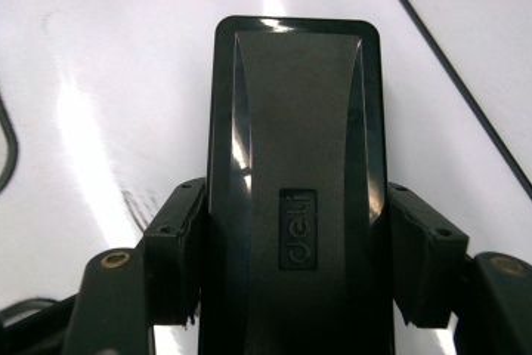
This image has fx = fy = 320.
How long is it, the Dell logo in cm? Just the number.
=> 1.9
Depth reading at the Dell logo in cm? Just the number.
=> 7.6
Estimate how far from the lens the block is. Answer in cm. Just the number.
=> 8.0
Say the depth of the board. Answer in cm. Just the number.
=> 11.8
